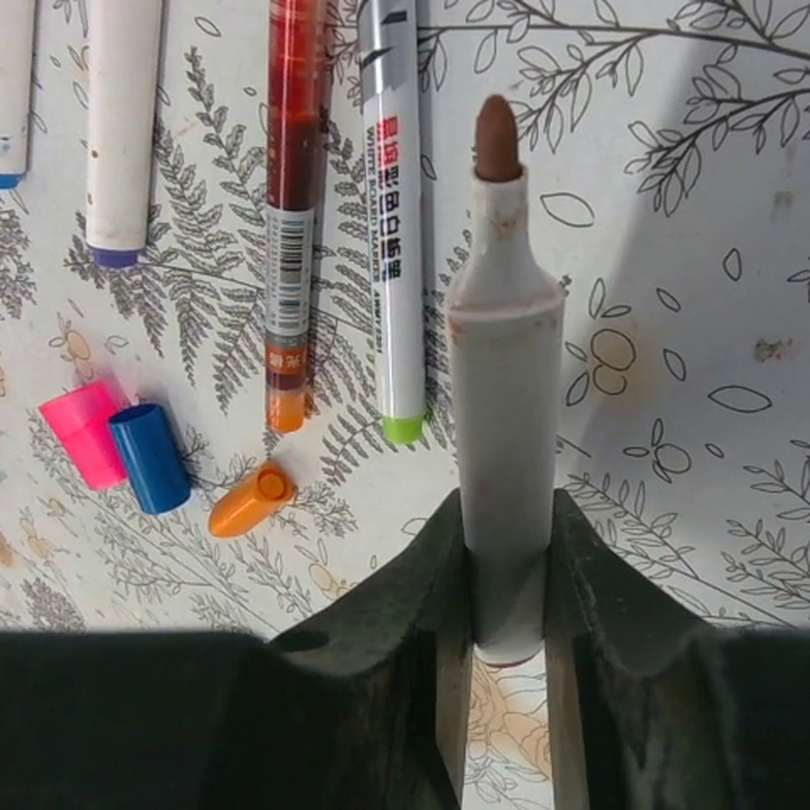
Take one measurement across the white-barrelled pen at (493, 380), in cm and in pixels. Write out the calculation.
Real size ≈ 1.4 cm
Opposite edges: (450, 378), (558, 384)
Apparent size = √((558 − 450)² + (384 − 378)²) = 108 px
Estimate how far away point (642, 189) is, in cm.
12.1
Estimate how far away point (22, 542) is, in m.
0.318
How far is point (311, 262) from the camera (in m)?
0.160
